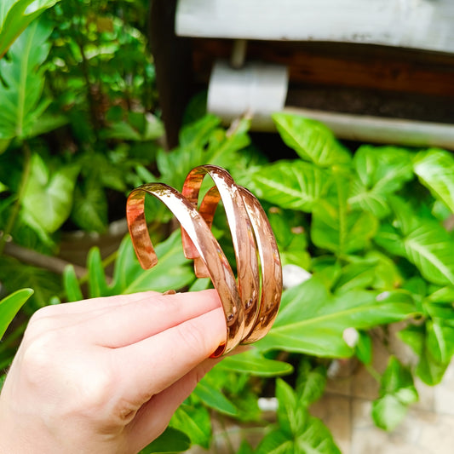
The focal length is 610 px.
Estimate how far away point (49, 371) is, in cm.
43.2
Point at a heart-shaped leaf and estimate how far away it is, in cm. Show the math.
Pixel: (290, 184)
Endpoints: (251, 181), (326, 186)
Apparent size = √((326 - 251)² + (186 - 181)²) = 75 px
Actual size ≈ 9.5 cm
Distance = focal length × actual size / apparent size = 610 × 9.5 / 75 = 77.3 cm
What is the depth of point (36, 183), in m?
0.847
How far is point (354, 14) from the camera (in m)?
0.821
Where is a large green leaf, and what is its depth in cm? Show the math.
Pixel: (330, 318)
Endpoints: (256, 343), (411, 301)
Apparent size = √((411 - 256)² + (343 - 301)²) = 161 px
Actual size ≈ 17.9 cm
Distance = focal length × actual size / apparent size = 610 × 17.9 / 161 = 67.8 cm
